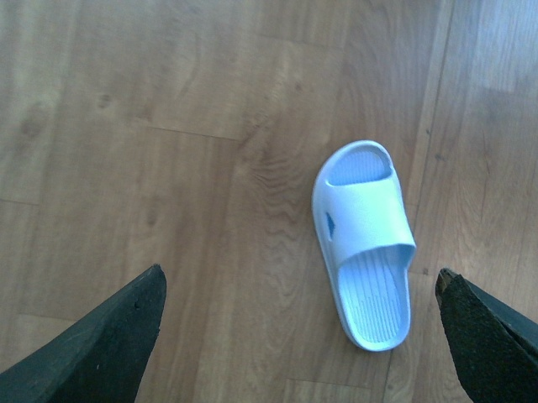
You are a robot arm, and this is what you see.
fingertip-to-light blue slide distance: 25.7 cm.
